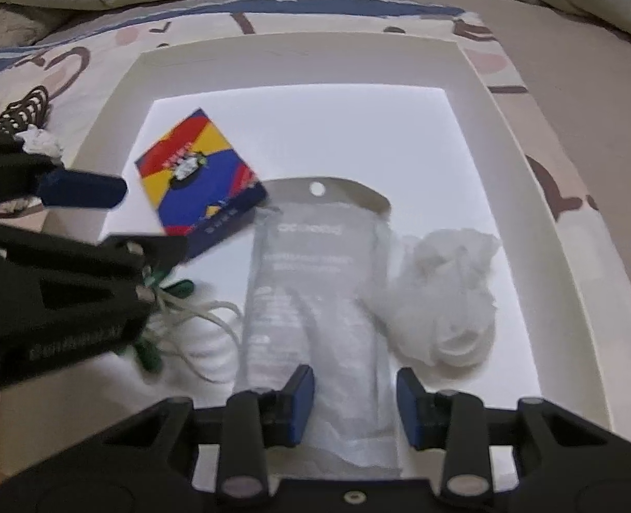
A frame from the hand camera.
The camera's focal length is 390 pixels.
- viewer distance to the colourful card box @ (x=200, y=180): 21 cm
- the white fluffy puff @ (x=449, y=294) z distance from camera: 17 cm
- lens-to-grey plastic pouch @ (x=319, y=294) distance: 18 cm
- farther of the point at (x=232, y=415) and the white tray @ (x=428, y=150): the white tray @ (x=428, y=150)
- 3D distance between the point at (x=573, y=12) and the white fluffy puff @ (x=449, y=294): 69 cm
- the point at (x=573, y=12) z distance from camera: 48 cm
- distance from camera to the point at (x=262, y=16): 37 cm
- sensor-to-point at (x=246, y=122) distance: 28 cm
